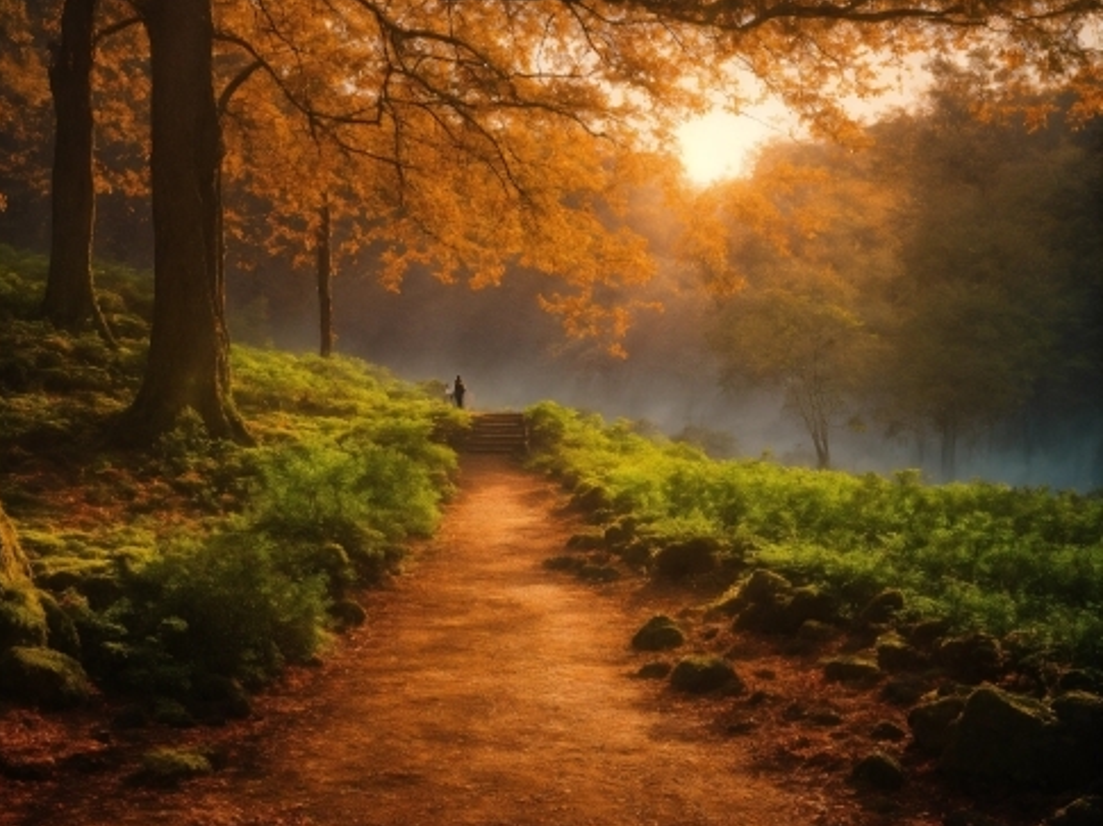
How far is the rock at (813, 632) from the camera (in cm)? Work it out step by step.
Edges: (796, 633), (835, 633)
Real size ≈ 33.7 cm
Size in the image = 835 − 796 = 39 px
Focal length ≈ 950 px
Depth = focal length × real size ÷ size in the image = 950 × 33.7 ÷ 39 = 820.9 cm
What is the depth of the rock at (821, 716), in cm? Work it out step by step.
Edges: (805, 714), (842, 718)
Real size ≈ 25.5 cm
Size in the image = √((842 − 805)² + (718 − 714)²) = 37 px
Depth = focal length × real size ÷ size in the image = 950 × 25.5 ÷ 37 = 654.7 cm
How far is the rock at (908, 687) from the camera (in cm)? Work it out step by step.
Edges: (881, 689), (929, 689)
Real size ≈ 32.4 cm
Size in the image = 929 − 881 = 48 px
Depth = focal length × real size ÷ size in the image = 950 × 32.4 ÷ 48 = 641.2 cm
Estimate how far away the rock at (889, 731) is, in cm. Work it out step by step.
Edges: (871, 730), (904, 733)
Real size ≈ 20.9 cm
Size in the image = √((904 − 871)² + (733 − 730)²) = 33 px
Depth = focal length × real size ÷ size in the image = 950 × 20.9 ÷ 33 = 601.7 cm
